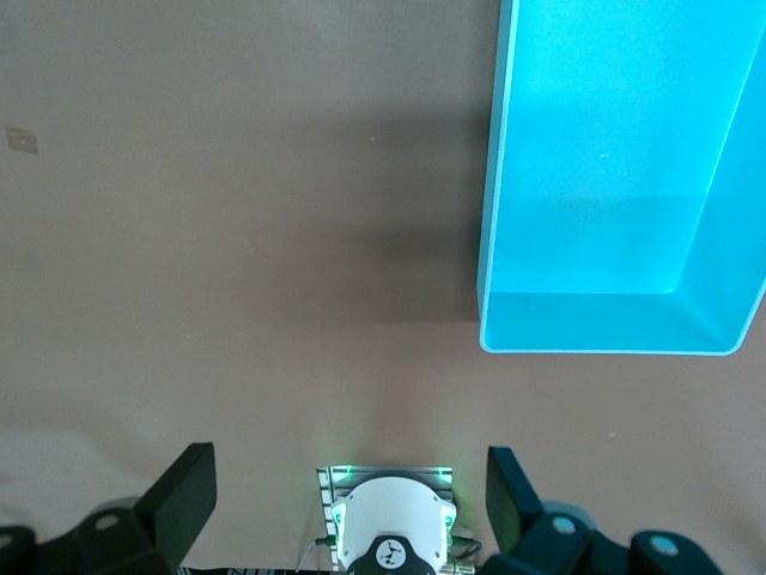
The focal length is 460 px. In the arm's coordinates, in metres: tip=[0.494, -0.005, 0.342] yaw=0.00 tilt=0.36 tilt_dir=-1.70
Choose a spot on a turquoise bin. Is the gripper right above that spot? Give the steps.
Turquoise bin: at (624, 228)
Where the gripper would land: (387, 192)
Error right in the image ~ 0.244 m
Error up in the image ~ -0.035 m
Image right, in the arm's axes = (cos(yaw), sin(yaw)) = (cos(0.00), sin(0.00)) = (1.000, 0.000)
Image up, in the arm's axes = (-sin(yaw), cos(yaw)) = (0.000, 1.000)
Move = error right * image right + error up * image up = 0.244 * (1.000, 0.000) + (-0.035) * (0.000, 1.000) = (0.244, -0.035) m
Goal = tip + move = (0.494, -0.005) + (0.244, -0.035) = (0.738, -0.040) m
Distance to move = sqrt(0.244**2 + (-0.035)**2) = 0.246 m
Lined up (within 0.02 m)? 0.246 >= 0.02, so no
